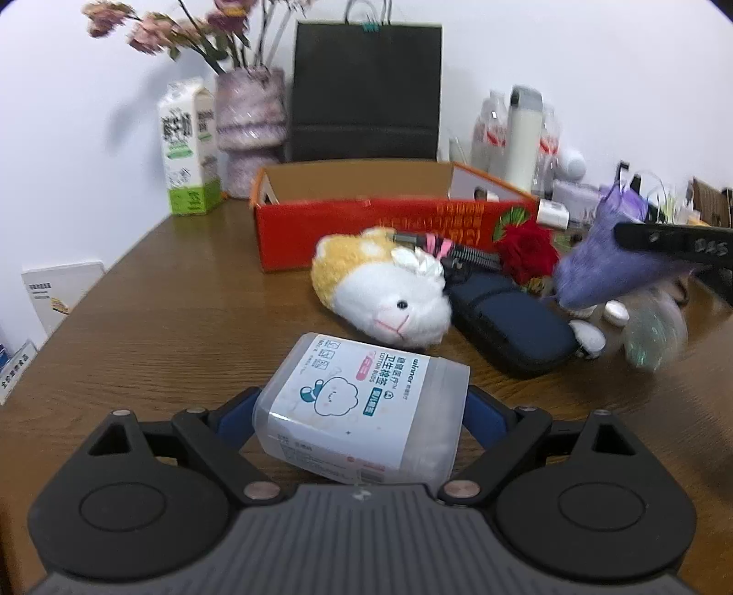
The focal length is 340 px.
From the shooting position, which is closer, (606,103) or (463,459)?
(463,459)

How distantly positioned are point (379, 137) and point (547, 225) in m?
0.32

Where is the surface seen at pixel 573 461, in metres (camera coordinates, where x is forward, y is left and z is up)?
(0.061, -0.047, -0.035)

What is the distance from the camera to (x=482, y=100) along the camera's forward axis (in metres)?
0.59

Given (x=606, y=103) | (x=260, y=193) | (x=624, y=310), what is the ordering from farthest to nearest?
(x=606, y=103) → (x=260, y=193) → (x=624, y=310)

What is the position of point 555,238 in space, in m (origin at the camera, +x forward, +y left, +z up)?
(0.456, -0.291, 0.104)

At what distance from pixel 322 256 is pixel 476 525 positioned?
0.732 feet

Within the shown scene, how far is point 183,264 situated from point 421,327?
0.29 metres

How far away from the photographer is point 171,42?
0.35 m

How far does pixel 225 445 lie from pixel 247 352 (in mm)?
167

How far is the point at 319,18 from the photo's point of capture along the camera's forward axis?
0.48 meters

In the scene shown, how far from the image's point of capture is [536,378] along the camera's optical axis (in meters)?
0.22

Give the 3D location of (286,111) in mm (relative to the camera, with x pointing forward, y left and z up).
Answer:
(524, 138, 344)

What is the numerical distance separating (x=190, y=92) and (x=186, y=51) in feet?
0.74

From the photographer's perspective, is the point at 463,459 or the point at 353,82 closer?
the point at 463,459

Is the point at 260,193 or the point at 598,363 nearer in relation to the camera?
the point at 598,363

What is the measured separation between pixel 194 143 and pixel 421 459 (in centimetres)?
53.5

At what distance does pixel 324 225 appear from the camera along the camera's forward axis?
317 millimetres

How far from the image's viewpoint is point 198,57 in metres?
0.50

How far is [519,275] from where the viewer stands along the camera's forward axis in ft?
0.89

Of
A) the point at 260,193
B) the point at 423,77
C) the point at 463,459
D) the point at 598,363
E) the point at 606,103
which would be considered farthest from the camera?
the point at 606,103

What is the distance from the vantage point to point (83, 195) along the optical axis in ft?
2.00

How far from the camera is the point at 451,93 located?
58.4 centimetres
